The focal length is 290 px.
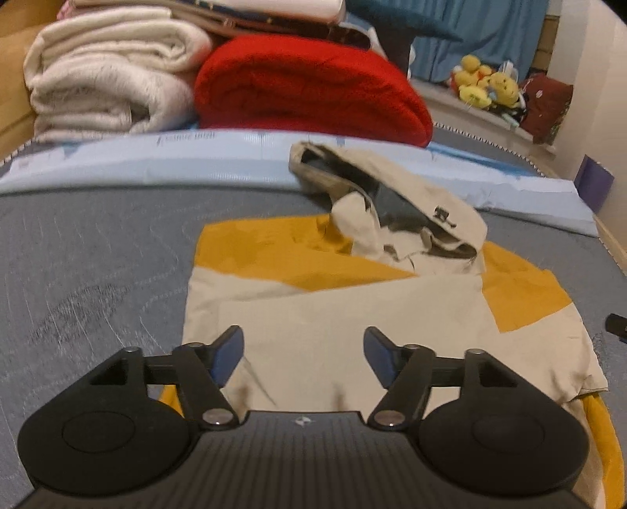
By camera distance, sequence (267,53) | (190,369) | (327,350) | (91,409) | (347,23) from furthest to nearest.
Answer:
(347,23)
(267,53)
(327,350)
(190,369)
(91,409)

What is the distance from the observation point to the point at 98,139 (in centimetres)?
51.9

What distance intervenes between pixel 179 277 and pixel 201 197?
6.96 inches

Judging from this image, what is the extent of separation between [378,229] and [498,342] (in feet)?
0.721

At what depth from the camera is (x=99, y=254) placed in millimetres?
326

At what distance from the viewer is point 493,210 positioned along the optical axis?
56.1 cm

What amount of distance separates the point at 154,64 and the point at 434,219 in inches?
26.63

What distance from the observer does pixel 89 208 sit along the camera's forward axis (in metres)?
0.390

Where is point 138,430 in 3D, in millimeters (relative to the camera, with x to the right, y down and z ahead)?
(-37, 37, 49)

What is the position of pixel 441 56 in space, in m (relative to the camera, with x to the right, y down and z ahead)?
(0.819, -1.246, 1.300)

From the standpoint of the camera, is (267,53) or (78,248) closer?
(78,248)

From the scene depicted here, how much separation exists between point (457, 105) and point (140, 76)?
1150 millimetres

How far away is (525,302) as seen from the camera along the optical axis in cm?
35.9

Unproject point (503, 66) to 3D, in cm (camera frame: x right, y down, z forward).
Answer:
(116.3, -115.4, 112.4)

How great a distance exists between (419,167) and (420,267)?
1.027 feet

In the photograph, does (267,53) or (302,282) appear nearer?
(302,282)

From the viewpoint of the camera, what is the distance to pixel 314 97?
0.544m

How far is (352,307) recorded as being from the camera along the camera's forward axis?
0.306 metres

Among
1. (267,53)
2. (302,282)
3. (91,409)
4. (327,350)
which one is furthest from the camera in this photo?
(267,53)

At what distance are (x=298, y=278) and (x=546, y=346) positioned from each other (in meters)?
0.370

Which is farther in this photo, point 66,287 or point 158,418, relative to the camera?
point 66,287

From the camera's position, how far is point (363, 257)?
1.103 feet

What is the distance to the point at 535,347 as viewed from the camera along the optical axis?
0.983 feet
